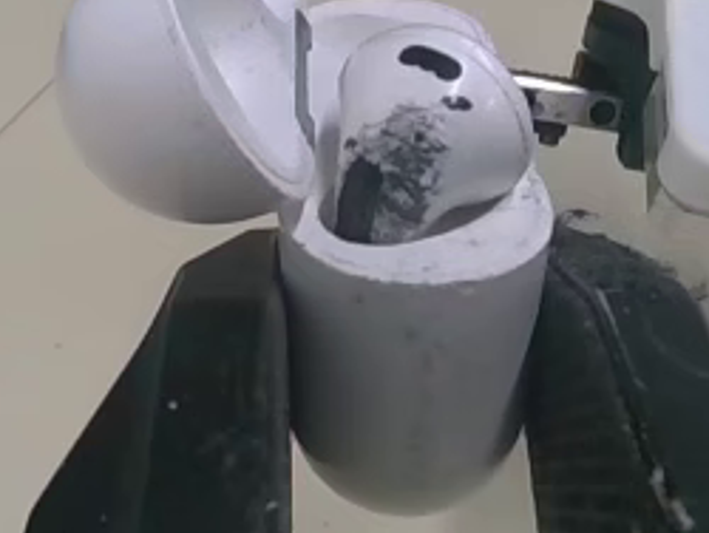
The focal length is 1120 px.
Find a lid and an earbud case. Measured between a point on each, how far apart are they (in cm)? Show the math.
Lid: at (165, 43), depth ≈ 7.6 cm
Earbud case: at (401, 350), depth ≈ 7.8 cm
Offset across the image ≈ 2.6 cm
Depth offset = 7.8 − 7.6 = 0.2 cm
Distance = √(offset across the image² + depth offset²) = √(2.6² + 0.2²) = 2.6 cm
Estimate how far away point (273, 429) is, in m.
0.067
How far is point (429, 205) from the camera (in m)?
0.078
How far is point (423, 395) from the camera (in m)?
0.080
